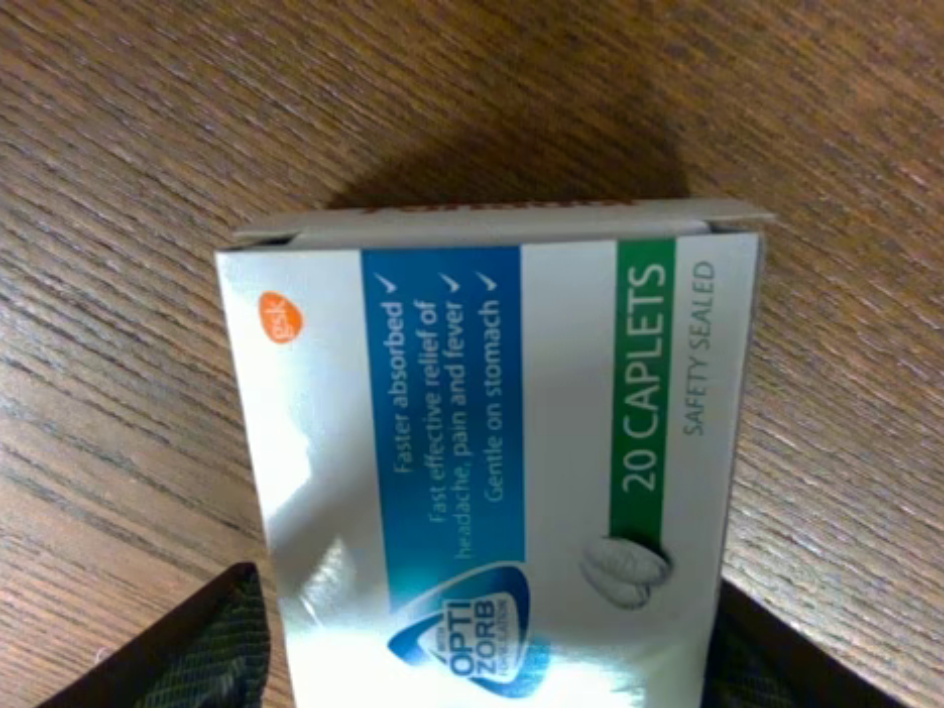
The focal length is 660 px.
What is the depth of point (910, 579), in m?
0.10
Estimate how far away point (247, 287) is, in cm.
6.0
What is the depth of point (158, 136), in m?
0.09
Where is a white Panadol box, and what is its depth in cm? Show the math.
Location: (491, 345)
Opposite edges: (255, 471), (731, 460)
Apparent size = √((731 - 255)² + (471 - 460)²) = 476 px
True size ≈ 4.8 cm
Depth = focal length × true size / apparent size = 660 × 4.8 / 476 = 6.7 cm
